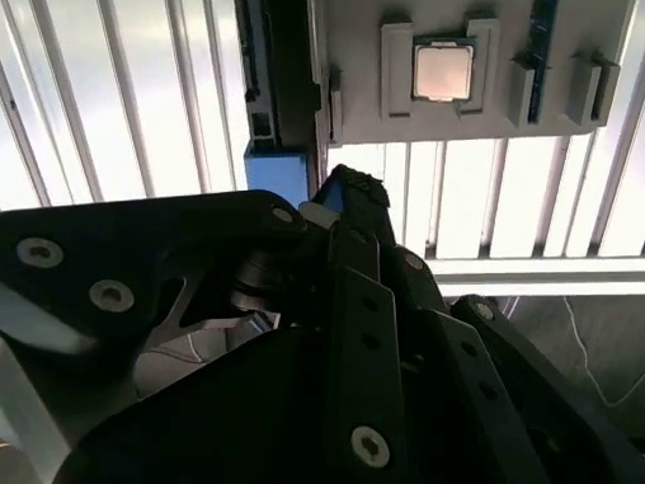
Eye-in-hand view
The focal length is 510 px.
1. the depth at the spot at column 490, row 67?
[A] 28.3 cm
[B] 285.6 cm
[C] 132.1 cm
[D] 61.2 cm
[A]
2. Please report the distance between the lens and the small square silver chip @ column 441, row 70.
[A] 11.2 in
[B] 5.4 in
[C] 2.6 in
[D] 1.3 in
[A]
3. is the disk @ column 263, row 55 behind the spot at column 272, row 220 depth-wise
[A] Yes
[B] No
[A]
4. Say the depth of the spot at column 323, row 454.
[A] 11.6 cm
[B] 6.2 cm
[B]
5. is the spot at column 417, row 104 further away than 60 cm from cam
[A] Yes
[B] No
[B]
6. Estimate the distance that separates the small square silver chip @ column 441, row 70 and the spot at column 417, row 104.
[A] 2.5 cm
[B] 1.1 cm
[A]
